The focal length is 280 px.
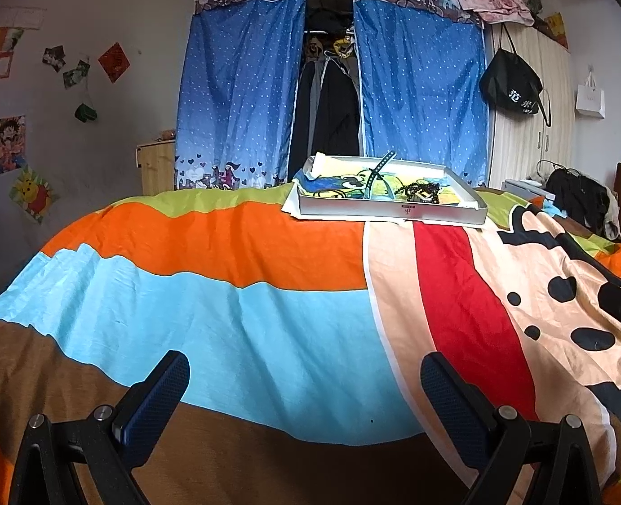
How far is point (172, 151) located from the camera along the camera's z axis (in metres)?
1.490

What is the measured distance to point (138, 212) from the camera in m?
0.523

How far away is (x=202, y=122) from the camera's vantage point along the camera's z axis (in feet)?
4.160

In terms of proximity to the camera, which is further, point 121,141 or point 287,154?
point 121,141

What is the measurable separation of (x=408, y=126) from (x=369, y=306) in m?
1.183

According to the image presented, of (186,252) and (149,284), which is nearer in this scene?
(149,284)

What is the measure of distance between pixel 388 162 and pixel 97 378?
700 millimetres

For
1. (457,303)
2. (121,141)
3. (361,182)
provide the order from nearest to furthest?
1. (457,303)
2. (361,182)
3. (121,141)

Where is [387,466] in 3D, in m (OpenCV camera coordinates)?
(0.062, 0.167, 0.164)

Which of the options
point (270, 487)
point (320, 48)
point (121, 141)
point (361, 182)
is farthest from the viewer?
point (121, 141)

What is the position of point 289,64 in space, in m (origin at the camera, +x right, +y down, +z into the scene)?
(-0.094, -0.908, 1.107)

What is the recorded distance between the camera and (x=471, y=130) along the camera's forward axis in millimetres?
1104

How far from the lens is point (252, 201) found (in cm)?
52.1

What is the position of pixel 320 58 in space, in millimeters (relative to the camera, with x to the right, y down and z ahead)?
(53, -980, 1141)

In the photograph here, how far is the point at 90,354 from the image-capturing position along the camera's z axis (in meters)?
0.216

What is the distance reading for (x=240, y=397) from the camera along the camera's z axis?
20.8 cm

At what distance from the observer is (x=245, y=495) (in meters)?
0.129

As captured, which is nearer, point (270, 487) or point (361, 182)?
point (270, 487)

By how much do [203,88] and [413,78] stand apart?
1062mm

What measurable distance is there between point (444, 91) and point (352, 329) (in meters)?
1.326

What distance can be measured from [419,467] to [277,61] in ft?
4.826

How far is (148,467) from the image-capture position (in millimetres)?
129

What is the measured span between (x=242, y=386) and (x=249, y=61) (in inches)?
55.98
